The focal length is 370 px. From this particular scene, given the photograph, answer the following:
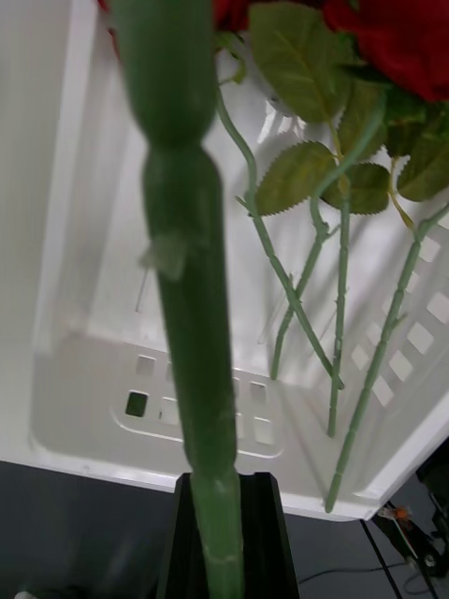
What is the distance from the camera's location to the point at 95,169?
24.5 centimetres

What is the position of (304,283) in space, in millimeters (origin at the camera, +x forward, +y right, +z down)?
(292, 67, -14)

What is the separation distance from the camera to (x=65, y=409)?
0.821 ft

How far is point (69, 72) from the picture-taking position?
194 millimetres

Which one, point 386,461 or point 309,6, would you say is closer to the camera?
point 309,6

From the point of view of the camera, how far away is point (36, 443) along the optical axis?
22.9cm

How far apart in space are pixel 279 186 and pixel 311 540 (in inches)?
84.64

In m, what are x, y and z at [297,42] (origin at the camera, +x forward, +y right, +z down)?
(0.178, 0.038, -0.126)

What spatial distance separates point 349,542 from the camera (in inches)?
74.50

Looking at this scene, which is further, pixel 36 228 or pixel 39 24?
pixel 36 228

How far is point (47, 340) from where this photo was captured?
0.907 ft

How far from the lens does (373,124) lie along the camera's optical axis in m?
0.19

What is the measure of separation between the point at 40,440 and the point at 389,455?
231 millimetres

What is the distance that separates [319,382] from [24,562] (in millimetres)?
2281

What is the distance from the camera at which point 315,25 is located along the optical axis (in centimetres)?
17.4

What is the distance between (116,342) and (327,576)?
2.41 m

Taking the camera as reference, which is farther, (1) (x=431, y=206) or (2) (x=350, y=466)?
(2) (x=350, y=466)
